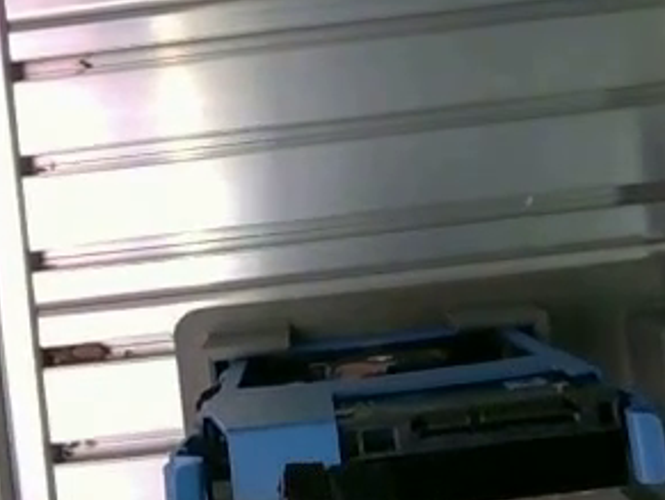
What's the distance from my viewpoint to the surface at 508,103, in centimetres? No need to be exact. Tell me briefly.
In camera coordinates, the surface at 508,103 has a depth of 37 centimetres.

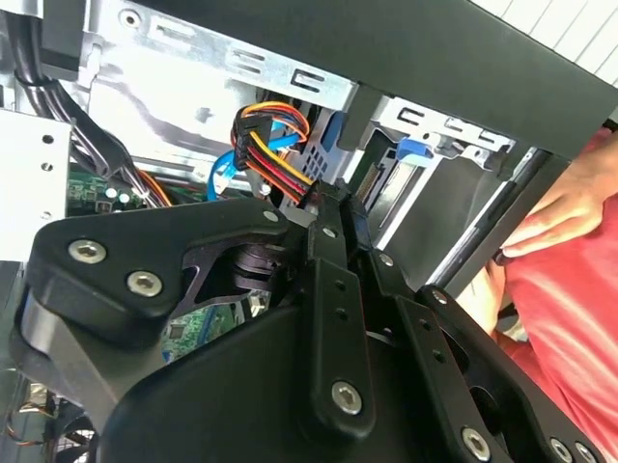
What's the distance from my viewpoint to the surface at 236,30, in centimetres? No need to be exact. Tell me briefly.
In camera coordinates, the surface at 236,30 has a depth of 11 centimetres.

